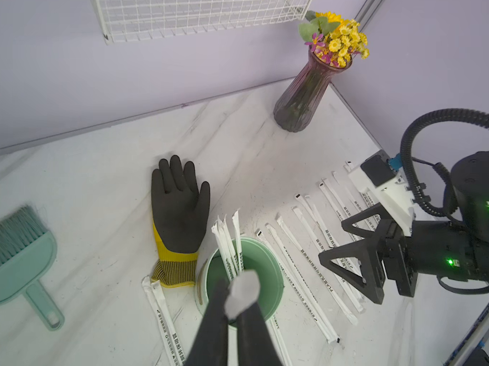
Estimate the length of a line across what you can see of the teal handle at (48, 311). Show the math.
Physical span ≈ 7.9 cm
Edge pixels: (29, 285), (60, 327)
Span in the image = √((60 - 29)² + (327 - 285)²) = 52 px
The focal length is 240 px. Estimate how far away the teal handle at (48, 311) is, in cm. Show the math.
Depth = focal length · physical span / span in the image = 240 · 7.9 / 52 = 36.5 cm
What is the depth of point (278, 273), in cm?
33.7
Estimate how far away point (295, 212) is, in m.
0.547
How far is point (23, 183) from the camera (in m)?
0.447
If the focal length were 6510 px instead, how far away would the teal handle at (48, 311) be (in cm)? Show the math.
Depth = focal length · physical span / span in the image = 6510 · 7.9 / 52 = 989.0 cm
